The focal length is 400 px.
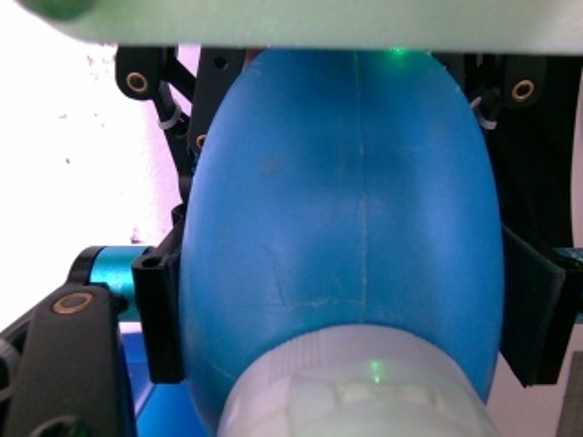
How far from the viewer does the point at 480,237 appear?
6.7cm

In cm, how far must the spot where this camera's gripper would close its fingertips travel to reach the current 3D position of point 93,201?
25.4

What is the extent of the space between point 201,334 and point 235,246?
0.056ft

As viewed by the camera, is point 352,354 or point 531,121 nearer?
point 352,354

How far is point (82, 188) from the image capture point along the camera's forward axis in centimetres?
30.3

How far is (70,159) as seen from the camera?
0.30 meters

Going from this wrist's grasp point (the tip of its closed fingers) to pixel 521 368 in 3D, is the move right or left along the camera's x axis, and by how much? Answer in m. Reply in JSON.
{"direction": "right", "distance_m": 0.038}

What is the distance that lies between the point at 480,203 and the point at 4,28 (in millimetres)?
327

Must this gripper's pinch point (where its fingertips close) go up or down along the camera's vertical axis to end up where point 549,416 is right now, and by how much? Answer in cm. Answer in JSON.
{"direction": "down", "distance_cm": 59.4}

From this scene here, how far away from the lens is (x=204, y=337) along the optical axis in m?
0.07

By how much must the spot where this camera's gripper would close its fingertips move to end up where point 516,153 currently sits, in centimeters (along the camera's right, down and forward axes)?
(19.8, -6.8, 24.9)

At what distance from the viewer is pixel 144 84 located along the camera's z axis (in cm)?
10.9

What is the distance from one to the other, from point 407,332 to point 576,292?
3.9 centimetres

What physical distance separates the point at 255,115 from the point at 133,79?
57 mm

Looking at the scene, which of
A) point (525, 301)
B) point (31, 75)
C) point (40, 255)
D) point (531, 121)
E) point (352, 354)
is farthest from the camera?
point (531, 121)

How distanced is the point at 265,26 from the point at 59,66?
0.30 metres

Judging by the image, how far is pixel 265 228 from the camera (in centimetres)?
6.5

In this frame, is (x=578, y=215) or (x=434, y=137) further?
(x=578, y=215)

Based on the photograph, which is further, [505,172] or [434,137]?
[505,172]

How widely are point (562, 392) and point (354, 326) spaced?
56.36 inches

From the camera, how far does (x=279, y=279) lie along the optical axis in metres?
0.06

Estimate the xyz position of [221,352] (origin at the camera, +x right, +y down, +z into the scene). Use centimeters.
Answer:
(-1.2, 2.3, 6.7)

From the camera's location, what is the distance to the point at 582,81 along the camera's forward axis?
0.33 m

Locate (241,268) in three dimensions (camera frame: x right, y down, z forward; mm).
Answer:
(-8, 8, 66)

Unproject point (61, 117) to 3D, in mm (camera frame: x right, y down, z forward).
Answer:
(-165, -72, 287)

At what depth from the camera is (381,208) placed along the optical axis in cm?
6.4

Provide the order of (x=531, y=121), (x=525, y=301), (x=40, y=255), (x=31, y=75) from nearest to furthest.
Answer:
(x=525, y=301), (x=31, y=75), (x=40, y=255), (x=531, y=121)
